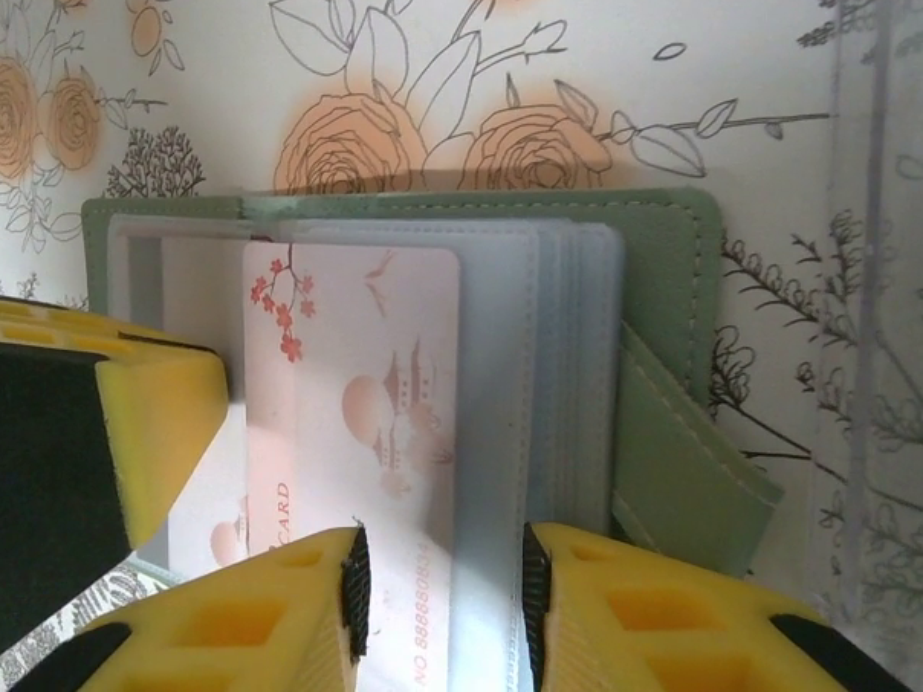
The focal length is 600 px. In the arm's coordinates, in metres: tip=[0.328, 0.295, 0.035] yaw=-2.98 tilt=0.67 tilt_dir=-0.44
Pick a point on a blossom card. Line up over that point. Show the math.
Blossom card: at (350, 402)
Spot straight below the gripper: (460, 541)
Error right in the image ≈ -0.023 m
Error up in the image ≈ 0.020 m
Image right, in the arm's axes = (cos(yaw), sin(yaw)) = (cos(-2.98), sin(-2.98)) = (-0.987, -0.161)
Image up, in the arm's axes = (-sin(yaw), cos(yaw)) = (0.161, -0.987)
Move = error right · image right + error up · image up = -0.023 · (-0.987, -0.161) + 0.020 · (0.161, -0.987) = (0.026, -0.016) m
Goal = tip + move = (0.328, 0.295) + (0.026, -0.016) = (0.354, 0.279) m
Length of the move = √(0.026² + (-0.016)²) = 0.031 m
Lined up to begin with (within 0.02 m)? 0.031 ≥ 0.02, so no
